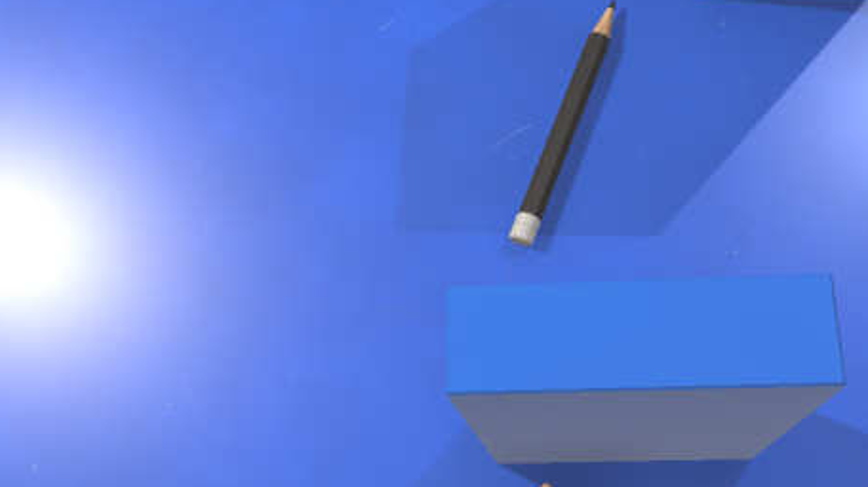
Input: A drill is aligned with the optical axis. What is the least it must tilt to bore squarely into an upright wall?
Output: Approx. 71°.
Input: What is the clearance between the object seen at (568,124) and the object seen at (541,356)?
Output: Approx. 61 millimeters.
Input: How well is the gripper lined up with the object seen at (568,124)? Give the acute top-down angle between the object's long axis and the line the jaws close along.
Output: Approx. 68°.
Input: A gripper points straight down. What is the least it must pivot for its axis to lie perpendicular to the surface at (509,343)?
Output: Approx. 0°.
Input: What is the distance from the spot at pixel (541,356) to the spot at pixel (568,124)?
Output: Approx. 208 millimeters.
